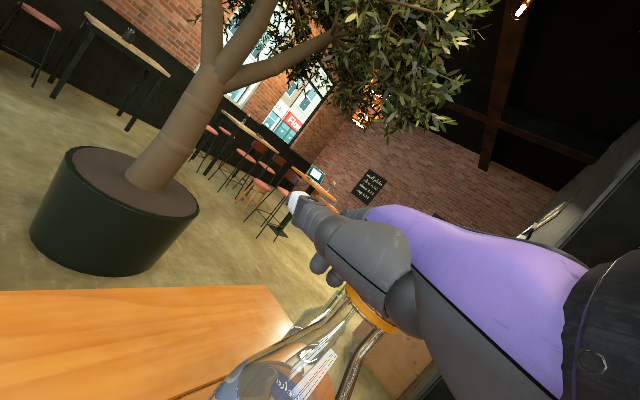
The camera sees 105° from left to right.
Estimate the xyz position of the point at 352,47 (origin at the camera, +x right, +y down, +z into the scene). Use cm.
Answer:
(16.5, -77.3, 125.6)

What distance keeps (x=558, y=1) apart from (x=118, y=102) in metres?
5.999

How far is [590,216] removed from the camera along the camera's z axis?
1.609 metres

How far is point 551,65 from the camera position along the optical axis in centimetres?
297.4

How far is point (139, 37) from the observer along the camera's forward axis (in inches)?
153.97

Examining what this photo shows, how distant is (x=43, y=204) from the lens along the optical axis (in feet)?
4.528

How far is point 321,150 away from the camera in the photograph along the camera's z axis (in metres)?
8.354

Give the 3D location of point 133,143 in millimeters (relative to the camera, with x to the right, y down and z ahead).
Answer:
(-2592, -785, 3448)

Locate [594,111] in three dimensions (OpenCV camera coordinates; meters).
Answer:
(3.436, -1.108, 3.105)

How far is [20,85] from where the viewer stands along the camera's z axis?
273.7 cm

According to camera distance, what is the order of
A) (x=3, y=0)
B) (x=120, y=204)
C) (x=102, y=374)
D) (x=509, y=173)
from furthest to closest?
(x=509, y=173), (x=3, y=0), (x=120, y=204), (x=102, y=374)

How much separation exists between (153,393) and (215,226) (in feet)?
9.782

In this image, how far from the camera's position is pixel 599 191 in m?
1.723

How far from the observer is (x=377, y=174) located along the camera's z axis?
715.7 cm

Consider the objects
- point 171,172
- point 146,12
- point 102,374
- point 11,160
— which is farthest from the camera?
point 146,12

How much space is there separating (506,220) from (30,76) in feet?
27.154

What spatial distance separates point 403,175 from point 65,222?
21.742 ft

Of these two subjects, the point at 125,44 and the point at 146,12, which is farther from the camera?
the point at 146,12

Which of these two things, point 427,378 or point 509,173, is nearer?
point 427,378

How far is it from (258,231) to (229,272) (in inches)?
55.66

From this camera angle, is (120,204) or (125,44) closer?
(120,204)

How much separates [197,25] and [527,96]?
5.421m

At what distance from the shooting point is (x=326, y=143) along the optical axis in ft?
27.278
